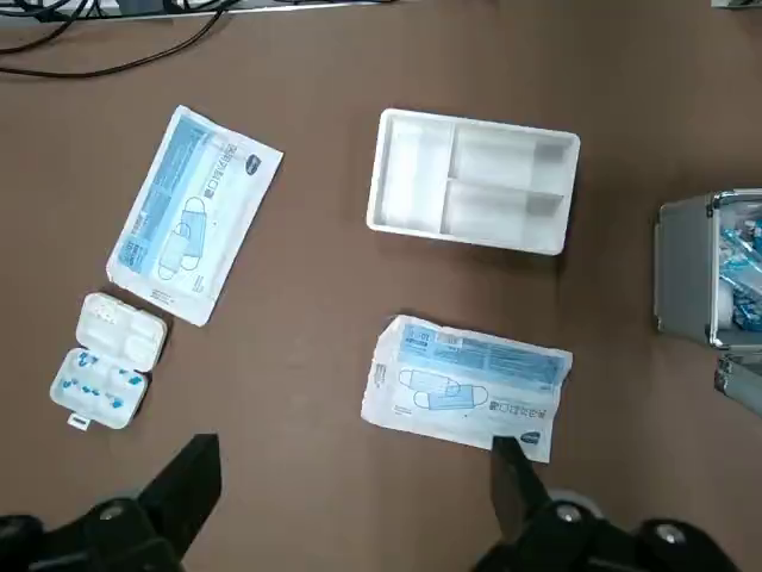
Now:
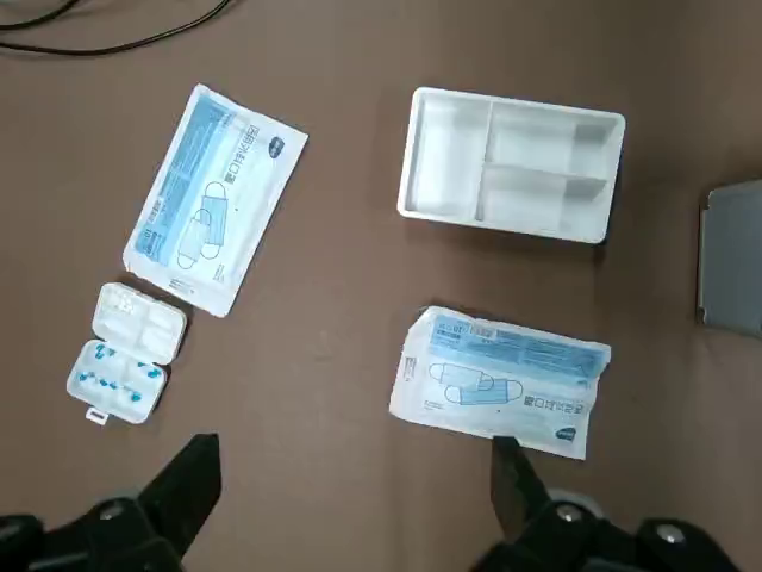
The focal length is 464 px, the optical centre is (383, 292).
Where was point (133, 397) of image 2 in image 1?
[115, 403]
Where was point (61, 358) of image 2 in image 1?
[45, 365]
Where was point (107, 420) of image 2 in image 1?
[89, 425]
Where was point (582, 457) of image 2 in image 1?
[546, 460]
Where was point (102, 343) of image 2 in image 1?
[86, 352]
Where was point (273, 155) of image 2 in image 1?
[249, 172]
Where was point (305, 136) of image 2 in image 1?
[280, 154]
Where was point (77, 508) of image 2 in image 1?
[59, 512]
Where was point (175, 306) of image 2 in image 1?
[156, 316]
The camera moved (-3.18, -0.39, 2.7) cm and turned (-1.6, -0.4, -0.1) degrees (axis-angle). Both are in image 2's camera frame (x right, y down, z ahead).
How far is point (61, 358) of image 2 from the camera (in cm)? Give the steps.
Same point in image 1: (45, 365)
Lens distortion: small
With the camera's turn undone = (45, 365) rotated by (1.6, 0.4, 0.1) degrees = (51, 351)
Shift in x = 51 − 61 = -10 px
Pixels from centre = 51 − 383 = -332 px
Depth = (focal length × move right − pixels from centre × move ahead) / shift = (464 × (-3.18) − (-332) × 2.7) / (-10) = (-1475.52 − (-896.4)) / (-10) = -579.12 / (-10) = 57.9 cm
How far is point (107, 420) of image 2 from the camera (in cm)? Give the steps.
Same point in image 1: (89, 425)
Lens distortion: small
With the camera's turn undone = (89, 425) rotated by (1.6, 0.4, 0.1) degrees = (95, 410)
Shift in x = 95 − 107 = -12 px
Pixels from centre = 95 − 383 = -288 px
Depth = (focal length × move right − pixels from centre × move ahead) / shift = (464 × (-3.18) − (-288) × 2.7) / (-12) = (-1475.52 − (-777.6)) / (-12) = -697.92 / (-12) = 58.2 cm
